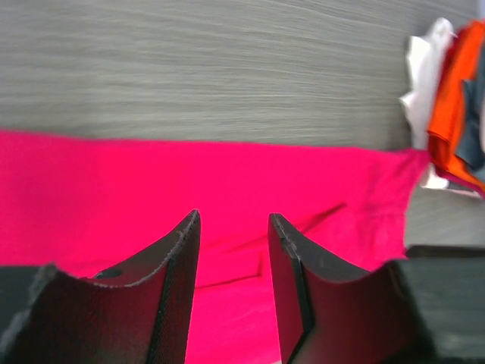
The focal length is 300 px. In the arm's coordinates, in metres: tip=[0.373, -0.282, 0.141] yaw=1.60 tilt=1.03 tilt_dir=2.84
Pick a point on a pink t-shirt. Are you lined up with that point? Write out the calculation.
Pink t-shirt: at (151, 182)
Going straight down, the gripper lands at: (171, 214)
Error right in the picture: about -0.017 m
Error up in the picture: about 0.027 m
Picture right, in the arm's axes = (cos(yaw), sin(yaw)) = (cos(1.60), sin(1.60)) = (-0.029, 1.000)
Picture up, in the arm's axes = (-sin(yaw), cos(yaw)) = (-1.000, -0.029)
Move = error right * picture right + error up * picture up = -0.017 * (-0.029, 1.000) + 0.027 * (-1.000, -0.029) = (-0.027, -0.018) m
New position = tip + move = (0.373, -0.282) + (-0.027, -0.018) = (0.346, -0.300) m
Length of the move = sqrt((-0.027)^2 + (-0.018)^2) = 0.032 m
Lined up (within 0.02 m)? 0.032 >= 0.02, so no
